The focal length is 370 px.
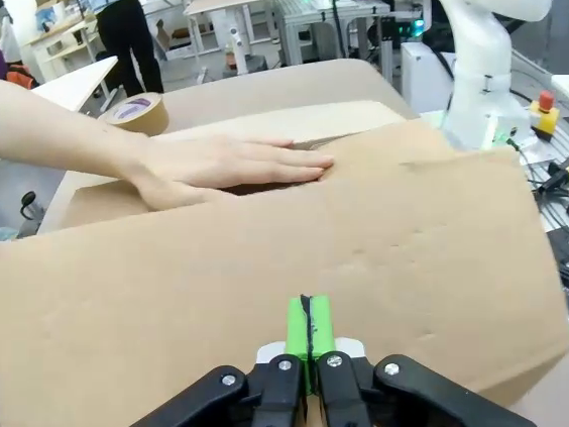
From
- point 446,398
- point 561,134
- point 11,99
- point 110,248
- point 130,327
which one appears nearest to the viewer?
point 446,398

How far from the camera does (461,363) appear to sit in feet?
0.496

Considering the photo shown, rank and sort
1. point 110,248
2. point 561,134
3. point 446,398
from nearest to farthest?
point 446,398 < point 110,248 < point 561,134

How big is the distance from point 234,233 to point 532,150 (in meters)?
0.712

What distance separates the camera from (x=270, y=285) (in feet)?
0.574

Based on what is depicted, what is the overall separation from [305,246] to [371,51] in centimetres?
237.2

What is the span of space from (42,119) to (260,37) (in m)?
3.916

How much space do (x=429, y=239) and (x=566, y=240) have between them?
1.539ft

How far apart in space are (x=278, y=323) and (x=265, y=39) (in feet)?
13.208

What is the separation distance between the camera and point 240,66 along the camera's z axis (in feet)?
6.306

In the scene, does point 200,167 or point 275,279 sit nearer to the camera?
point 275,279

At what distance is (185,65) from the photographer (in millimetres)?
3619

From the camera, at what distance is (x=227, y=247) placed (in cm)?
19.0

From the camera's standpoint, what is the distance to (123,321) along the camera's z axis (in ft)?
0.545

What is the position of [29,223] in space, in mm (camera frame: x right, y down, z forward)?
(-1068, 41, 1271)

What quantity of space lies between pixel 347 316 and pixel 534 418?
204mm

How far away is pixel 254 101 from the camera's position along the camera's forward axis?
24.84 inches

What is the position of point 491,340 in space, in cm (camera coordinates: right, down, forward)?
(10.5, 6.4, 15.6)

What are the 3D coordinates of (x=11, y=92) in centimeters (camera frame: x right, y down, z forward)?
(-28.6, -12.7, 29.1)

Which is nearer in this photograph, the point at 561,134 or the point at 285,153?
the point at 285,153

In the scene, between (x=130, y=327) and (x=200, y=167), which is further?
(x=200, y=167)

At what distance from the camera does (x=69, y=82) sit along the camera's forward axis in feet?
3.446

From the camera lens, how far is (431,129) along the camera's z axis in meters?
0.310
